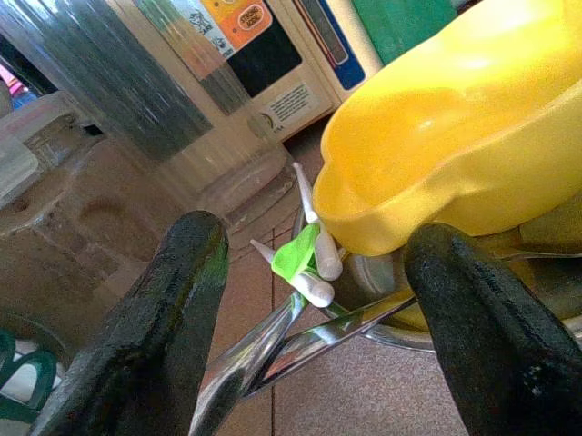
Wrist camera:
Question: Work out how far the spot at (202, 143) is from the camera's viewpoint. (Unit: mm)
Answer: 262 mm

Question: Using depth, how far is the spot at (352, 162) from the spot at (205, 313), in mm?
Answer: 113 mm

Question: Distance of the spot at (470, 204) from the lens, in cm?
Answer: 11.5 cm

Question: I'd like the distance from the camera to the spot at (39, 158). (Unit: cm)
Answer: 18.4 cm

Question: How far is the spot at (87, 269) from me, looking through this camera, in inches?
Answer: 7.5 in

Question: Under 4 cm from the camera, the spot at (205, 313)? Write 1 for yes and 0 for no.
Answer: 0

